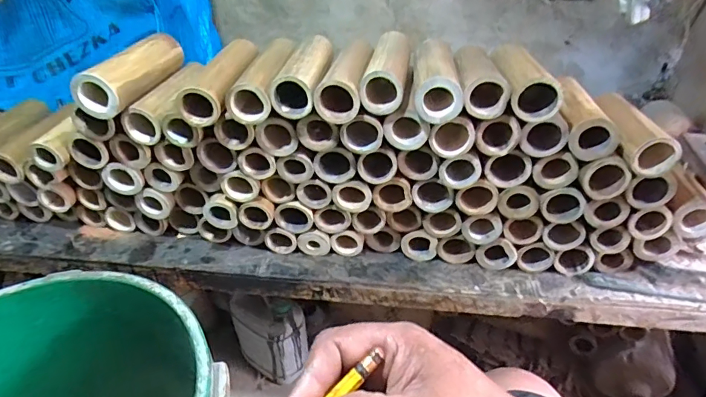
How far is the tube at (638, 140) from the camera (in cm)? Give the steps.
Endpoints: (594, 99), (675, 164)
Actual span ≈ 13.5 cm
Apparent span = sqrt((675 - 594)^2 + (164 - 99)^2) = 104 px
Focal length ≈ 460 px
Distance = focal length * actual span / apparent span = 460 * 13.5 / 104 = 59.7 cm
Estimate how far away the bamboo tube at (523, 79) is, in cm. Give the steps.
Endpoints: (511, 44), (543, 122)
Actual span ≈ 10.7 cm
Apparent span = sqrt((543 - 511)^2 + (122 - 44)^2) = 84 px
Distance = focal length * actual span / apparent span = 460 * 10.7 / 84 = 58.6 cm
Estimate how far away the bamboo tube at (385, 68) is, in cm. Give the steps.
Endpoints: (393, 31), (376, 115)
Actual span ≈ 11.3 cm
Apparent span = sqrt((393 - 376)^2 + (115 - 31)^2) = 86 px
Distance = focal length * actual span / apparent span = 460 * 11.3 / 86 = 60.4 cm
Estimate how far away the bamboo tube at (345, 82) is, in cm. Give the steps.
Endpoints: (356, 40), (338, 125)
Actual span ≈ 11.6 cm
Apparent span = sqrt((356 - 338)^2 + (125 - 40)^2) = 87 px
Distance = focal length * actual span / apparent span = 460 * 11.6 / 87 = 61.3 cm
